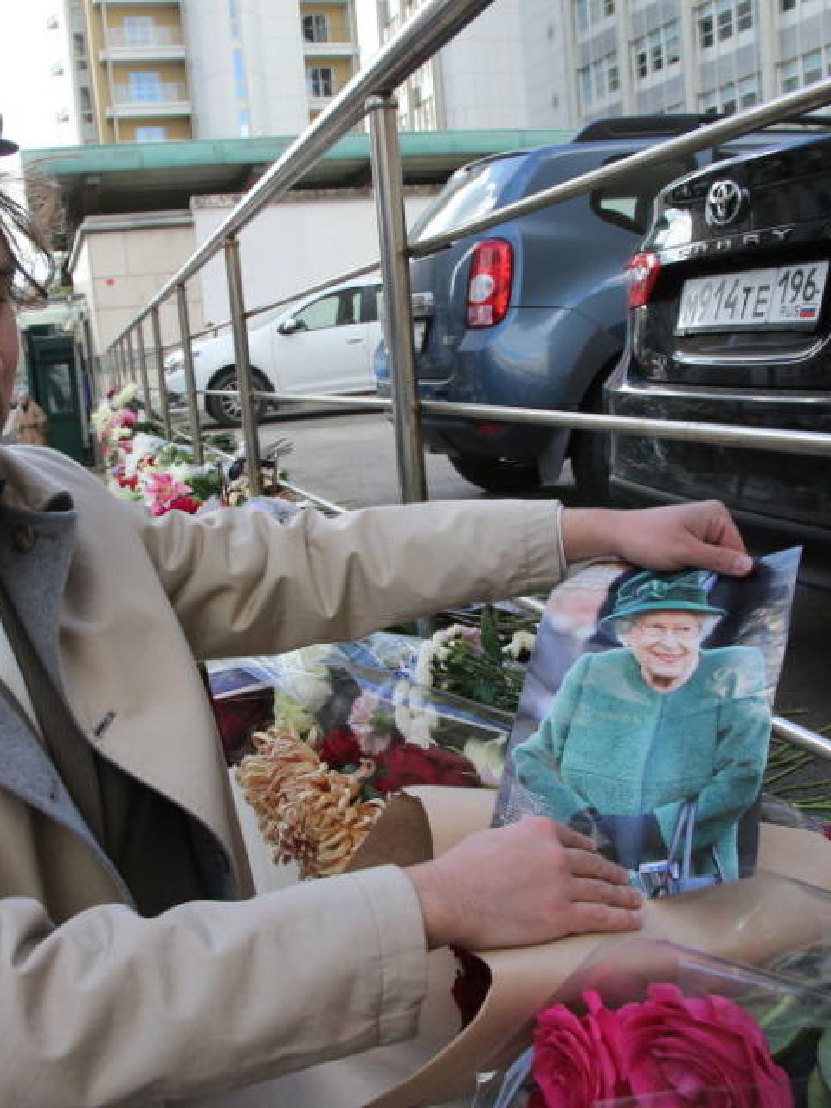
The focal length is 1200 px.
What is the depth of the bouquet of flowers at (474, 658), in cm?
183.7
